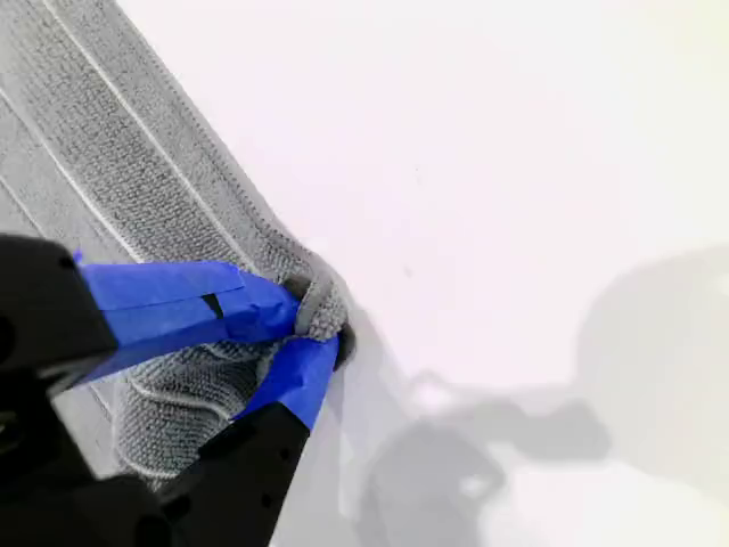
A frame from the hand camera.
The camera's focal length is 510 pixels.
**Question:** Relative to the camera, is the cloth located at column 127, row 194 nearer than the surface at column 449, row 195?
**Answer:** No

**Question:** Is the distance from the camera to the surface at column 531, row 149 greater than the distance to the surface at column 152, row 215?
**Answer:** No

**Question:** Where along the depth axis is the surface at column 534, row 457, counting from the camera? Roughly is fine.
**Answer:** Around 14 centimeters

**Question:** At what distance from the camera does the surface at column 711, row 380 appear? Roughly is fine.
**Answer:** Around 12 centimeters

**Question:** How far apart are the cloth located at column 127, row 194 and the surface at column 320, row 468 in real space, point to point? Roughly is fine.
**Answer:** Around 11 centimeters

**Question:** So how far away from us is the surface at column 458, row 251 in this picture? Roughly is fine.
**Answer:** Around 14 centimeters

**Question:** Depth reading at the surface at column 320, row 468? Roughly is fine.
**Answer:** Around 17 centimeters

